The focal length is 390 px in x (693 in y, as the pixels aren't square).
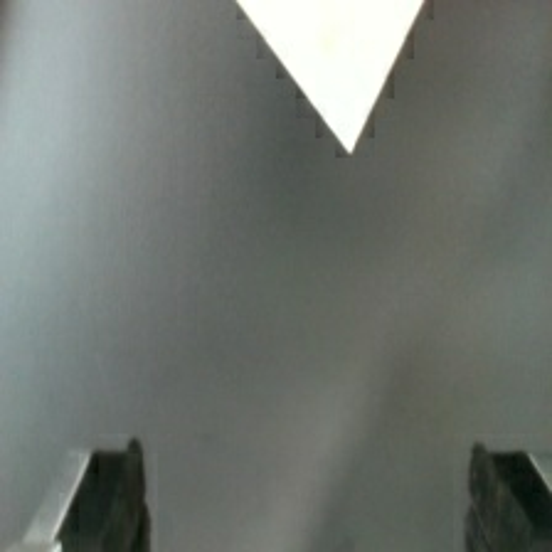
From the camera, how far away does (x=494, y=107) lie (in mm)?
130

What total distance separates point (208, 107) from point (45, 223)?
6.4 cm

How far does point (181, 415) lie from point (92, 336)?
0.04m

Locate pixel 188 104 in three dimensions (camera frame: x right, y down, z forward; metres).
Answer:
(-0.030, -0.031, 0.130)

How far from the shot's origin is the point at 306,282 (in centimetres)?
14.5

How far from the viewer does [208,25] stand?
124 mm

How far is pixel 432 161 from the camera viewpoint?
0.13 meters

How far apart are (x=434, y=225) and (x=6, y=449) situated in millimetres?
179

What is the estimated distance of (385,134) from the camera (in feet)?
0.43

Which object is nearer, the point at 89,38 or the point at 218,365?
the point at 89,38

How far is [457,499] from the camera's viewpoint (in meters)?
0.17

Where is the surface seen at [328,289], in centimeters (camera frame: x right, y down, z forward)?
(1.8, 0.4, 14.6)

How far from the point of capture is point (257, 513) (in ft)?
0.56

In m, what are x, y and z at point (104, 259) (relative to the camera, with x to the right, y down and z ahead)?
(-0.064, -0.002, 0.143)

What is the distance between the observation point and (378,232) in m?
0.14

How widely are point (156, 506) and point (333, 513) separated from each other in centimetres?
7.8

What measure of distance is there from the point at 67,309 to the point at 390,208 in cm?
12.1

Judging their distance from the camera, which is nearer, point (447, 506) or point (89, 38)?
point (89, 38)

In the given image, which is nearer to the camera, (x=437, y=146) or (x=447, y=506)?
(x=437, y=146)

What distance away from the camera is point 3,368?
0.502 ft
